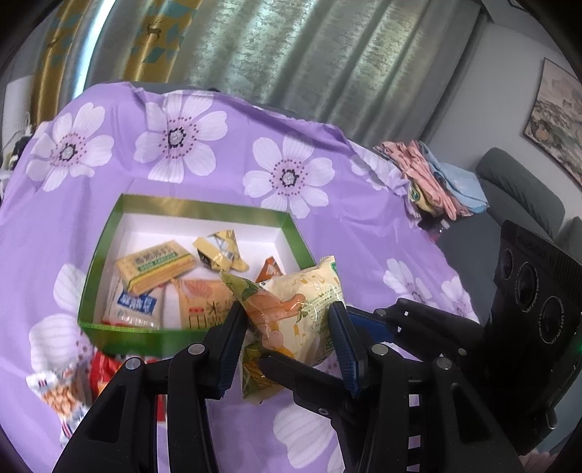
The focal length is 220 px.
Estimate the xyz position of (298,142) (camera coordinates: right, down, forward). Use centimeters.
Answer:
(2.3, -25.3, 49.7)

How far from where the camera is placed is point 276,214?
13.21 inches

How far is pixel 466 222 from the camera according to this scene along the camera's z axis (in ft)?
2.010

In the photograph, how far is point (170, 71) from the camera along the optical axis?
21.67 inches

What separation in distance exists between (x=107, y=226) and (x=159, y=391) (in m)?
0.206

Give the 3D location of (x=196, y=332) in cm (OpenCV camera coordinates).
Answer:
(-7.2, 6.6, 15.5)

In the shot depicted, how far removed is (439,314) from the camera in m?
0.127

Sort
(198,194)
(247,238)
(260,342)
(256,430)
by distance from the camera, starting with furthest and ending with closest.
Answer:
(198,194)
(247,238)
(256,430)
(260,342)

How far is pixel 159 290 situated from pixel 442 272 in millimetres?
733

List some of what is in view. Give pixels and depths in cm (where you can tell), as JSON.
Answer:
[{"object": "yellow wafer pack", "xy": [154, 265], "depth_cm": 22.2}, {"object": "peanut packet", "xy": [59, 389]}, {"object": "yellow corn snack packet", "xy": [296, 309], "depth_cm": 11.3}, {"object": "purple flowered cloth", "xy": [254, 127], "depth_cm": 44.6}, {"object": "red packet", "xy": [104, 372]}, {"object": "green box", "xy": [109, 225], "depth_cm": 19.2}]

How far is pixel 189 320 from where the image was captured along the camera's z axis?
0.633ft

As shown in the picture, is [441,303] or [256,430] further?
[441,303]

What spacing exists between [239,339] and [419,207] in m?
0.763

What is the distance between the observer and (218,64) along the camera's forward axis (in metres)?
0.591

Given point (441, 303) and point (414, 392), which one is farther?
point (441, 303)

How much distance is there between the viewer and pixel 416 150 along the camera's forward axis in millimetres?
623

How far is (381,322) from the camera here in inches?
5.33

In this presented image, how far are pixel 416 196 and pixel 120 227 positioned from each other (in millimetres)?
754
